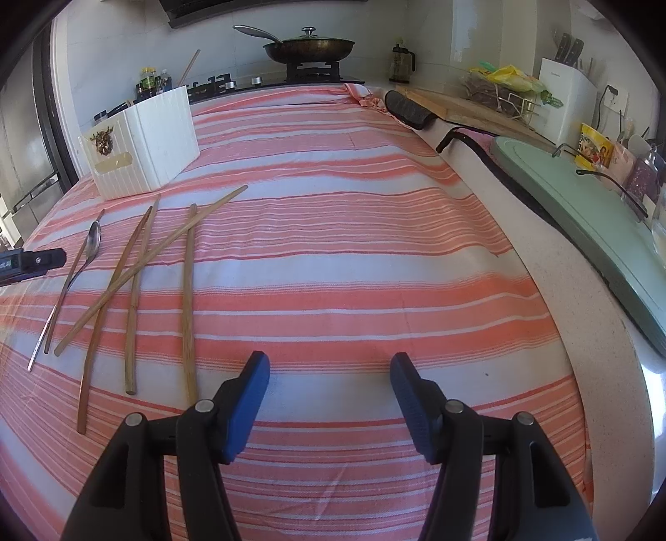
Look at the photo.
[request] Estimate the camera's range to the spot at pixel (282, 373).
[reply] It's about 0.121m away.
[request] How far is the spot at pixel (282, 373) from the spot at pixel (431, 472)?
[reply] Approximately 0.087m.
[request] Quick one: depth of the spot at pixel (239, 256)?
[reply] It's about 0.175m away.
[request] depth from camera for the spot at pixel (448, 416)
[reply] The camera is 0.067m from the spot at pixel (448, 416).
[request] Which is farther out, the spot at pixel (504, 326) or the spot at pixel (416, 262)?
[reply] The spot at pixel (416, 262) is deeper.
[request] Which object has the greater depth, the spot at pixel (431, 472) or the spot at pixel (299, 272)?
[reply] The spot at pixel (299, 272) is the more distant one.
[request] distance the spot at pixel (416, 262) and the spot at pixel (239, 256)
[reply] Looks like 0.124m.
